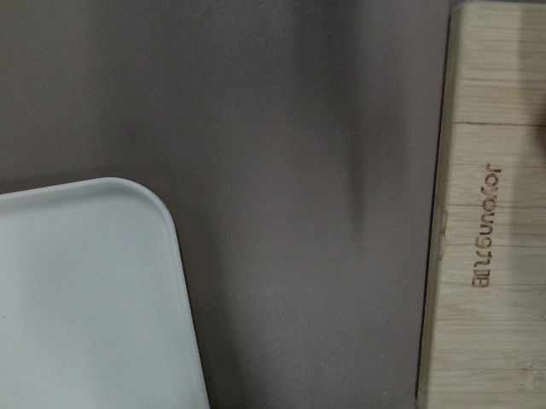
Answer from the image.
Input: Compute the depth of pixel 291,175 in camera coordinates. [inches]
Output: 9.1 inches.
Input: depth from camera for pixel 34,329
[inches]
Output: 9.5 inches.
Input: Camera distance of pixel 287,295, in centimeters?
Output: 24.1 centimeters.
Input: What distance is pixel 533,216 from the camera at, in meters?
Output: 0.221 meters.
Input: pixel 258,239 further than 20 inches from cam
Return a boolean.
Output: False
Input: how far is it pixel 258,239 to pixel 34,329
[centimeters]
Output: 14.8 centimeters.
